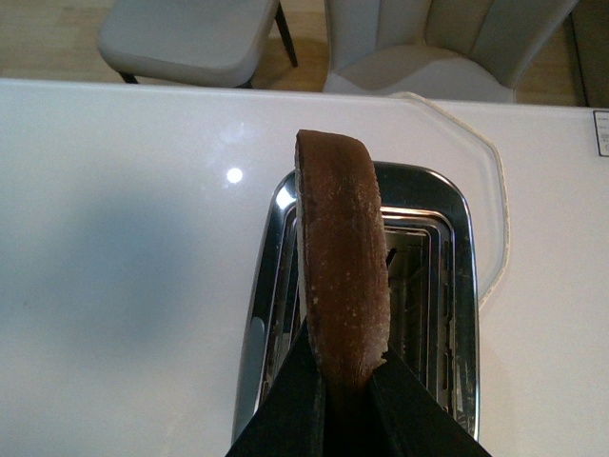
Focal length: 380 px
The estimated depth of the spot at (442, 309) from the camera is 258mm.
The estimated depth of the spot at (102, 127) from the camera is 566mm.
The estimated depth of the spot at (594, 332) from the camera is 422mm.
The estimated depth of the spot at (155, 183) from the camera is 526mm.
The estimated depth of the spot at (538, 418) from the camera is 397mm.
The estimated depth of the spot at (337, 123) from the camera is 537mm.
